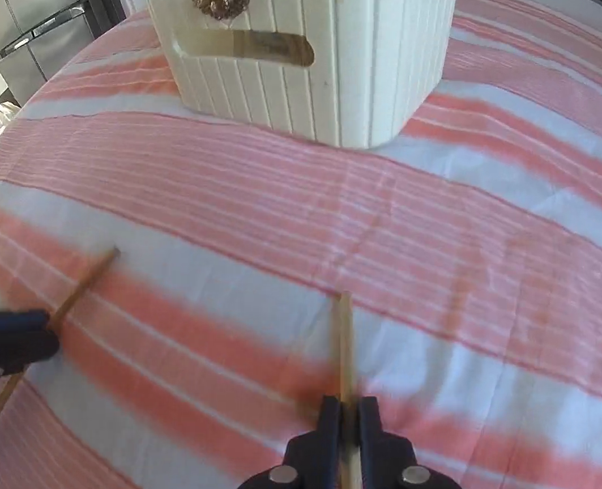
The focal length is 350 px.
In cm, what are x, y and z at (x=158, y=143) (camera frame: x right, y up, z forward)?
(-9.4, 6.9, 21.0)

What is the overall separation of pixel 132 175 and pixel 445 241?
0.183 metres

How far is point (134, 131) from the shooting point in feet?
0.740

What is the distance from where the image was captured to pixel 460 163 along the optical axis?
17.0cm

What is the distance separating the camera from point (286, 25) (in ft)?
0.434

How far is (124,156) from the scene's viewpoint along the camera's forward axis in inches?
8.31

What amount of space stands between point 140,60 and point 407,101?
28.2cm

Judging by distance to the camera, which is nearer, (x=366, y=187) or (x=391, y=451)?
(x=391, y=451)

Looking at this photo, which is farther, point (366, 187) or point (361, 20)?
point (366, 187)

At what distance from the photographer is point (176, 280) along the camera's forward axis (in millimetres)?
153

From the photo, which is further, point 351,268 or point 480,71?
point 480,71

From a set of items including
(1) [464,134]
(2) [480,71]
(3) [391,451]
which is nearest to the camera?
(3) [391,451]

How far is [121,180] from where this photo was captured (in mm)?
198

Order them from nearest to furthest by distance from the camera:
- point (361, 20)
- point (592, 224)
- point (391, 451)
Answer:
1. point (391, 451)
2. point (361, 20)
3. point (592, 224)

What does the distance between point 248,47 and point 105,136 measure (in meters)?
0.140

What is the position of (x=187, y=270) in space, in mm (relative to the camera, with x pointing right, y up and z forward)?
(-52, -10, 155)

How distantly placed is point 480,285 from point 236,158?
0.460 feet

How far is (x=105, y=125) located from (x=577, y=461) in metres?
0.362

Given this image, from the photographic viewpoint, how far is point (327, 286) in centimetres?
14.2

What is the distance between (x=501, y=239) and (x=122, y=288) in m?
0.183

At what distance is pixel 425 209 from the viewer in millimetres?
157

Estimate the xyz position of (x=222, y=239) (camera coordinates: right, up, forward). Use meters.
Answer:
(-0.037, 0.003, 0.161)

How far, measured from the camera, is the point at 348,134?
0.173 m
